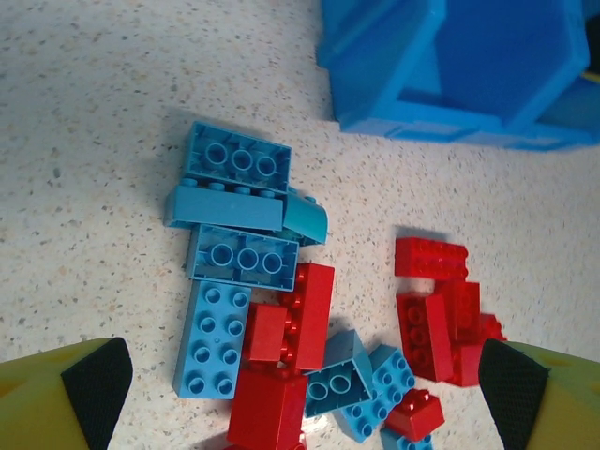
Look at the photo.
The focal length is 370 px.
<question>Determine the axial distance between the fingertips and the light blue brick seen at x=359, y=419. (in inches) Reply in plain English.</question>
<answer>Estimated 3.6 inches.</answer>
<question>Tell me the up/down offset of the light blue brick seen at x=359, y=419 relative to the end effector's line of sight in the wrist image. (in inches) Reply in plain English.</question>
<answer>Just 6.1 inches down.</answer>
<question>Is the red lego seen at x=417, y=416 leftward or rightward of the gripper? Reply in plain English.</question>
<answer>Right for the red lego seen at x=417, y=416.</answer>
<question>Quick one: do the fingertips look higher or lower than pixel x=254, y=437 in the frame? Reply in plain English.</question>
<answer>In the frame, the fingertips appear higher than pixel x=254, y=437.</answer>
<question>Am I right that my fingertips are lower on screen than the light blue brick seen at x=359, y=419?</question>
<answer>No.</answer>
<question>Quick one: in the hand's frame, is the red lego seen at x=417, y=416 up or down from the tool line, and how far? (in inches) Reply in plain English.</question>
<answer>6.4 inches down.</answer>
